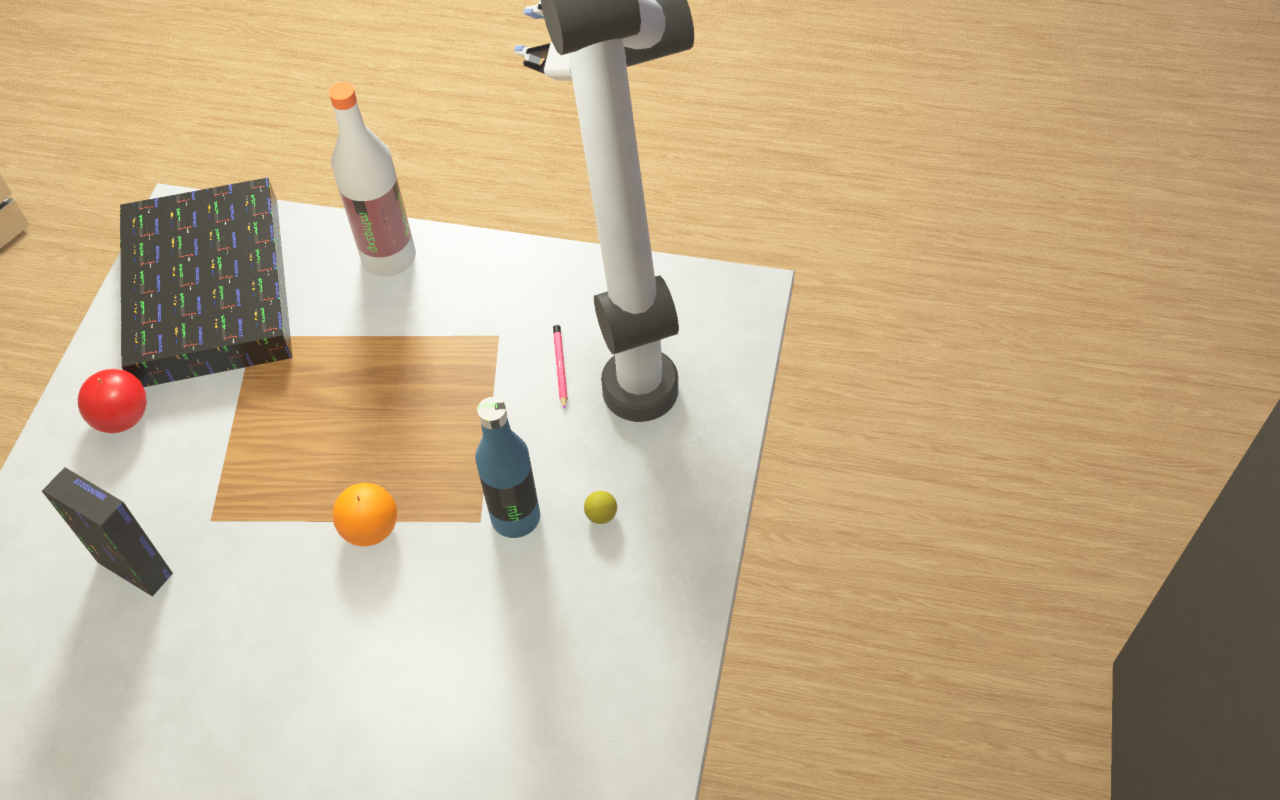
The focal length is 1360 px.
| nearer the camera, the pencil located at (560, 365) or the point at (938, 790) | pencil located at (560, 365) |
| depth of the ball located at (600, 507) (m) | 1.59 |
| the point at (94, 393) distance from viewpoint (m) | 1.66 |
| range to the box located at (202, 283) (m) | 1.79 |
